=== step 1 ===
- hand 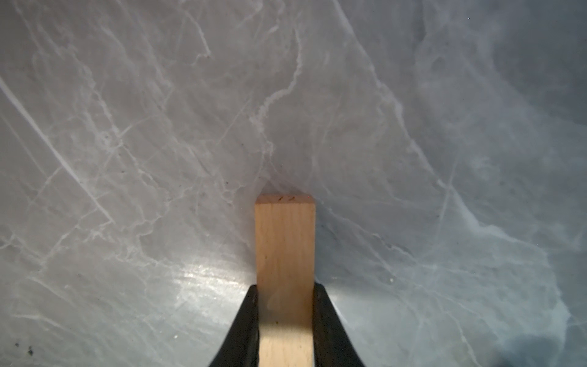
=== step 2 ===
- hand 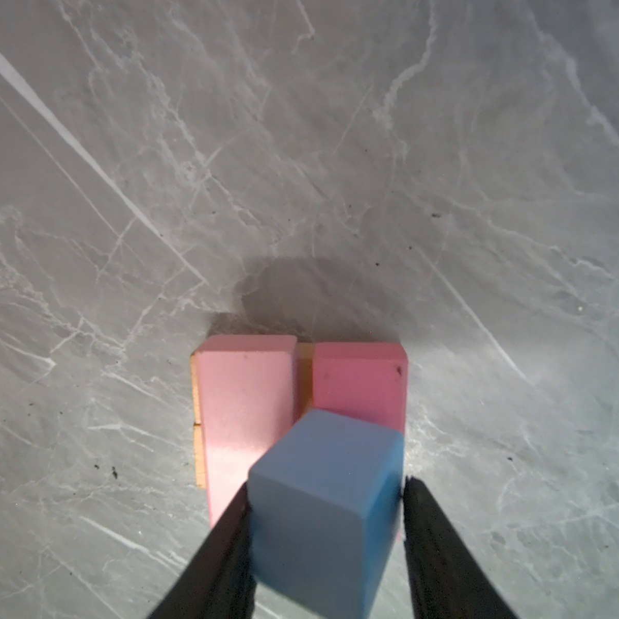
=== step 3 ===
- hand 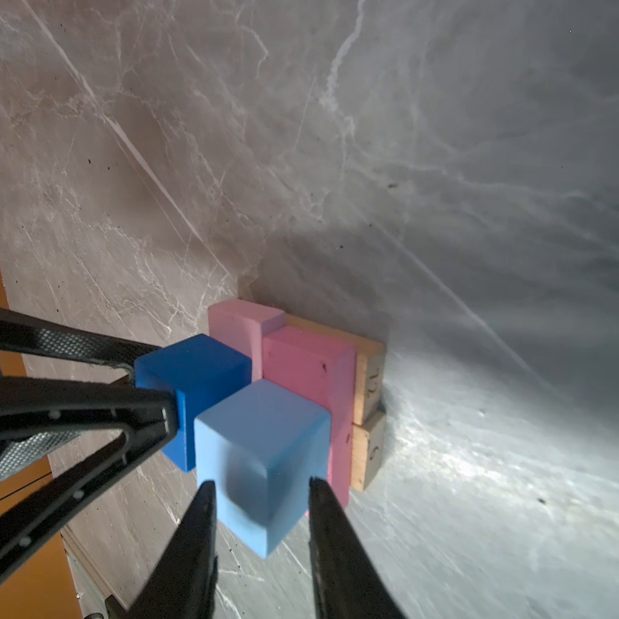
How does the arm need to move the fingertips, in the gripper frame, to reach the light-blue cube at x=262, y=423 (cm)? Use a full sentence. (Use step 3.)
For the jaws to reach the light-blue cube at x=262, y=423, they need to travel 0.1 centimeters to the right, 1.3 centimeters up and 1.3 centimeters forward.
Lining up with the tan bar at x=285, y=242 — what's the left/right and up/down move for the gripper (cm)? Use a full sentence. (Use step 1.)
The end effector points straight at the tan bar at x=285, y=242 after shifting 0.0 centimeters to the right and 2.8 centimeters up.
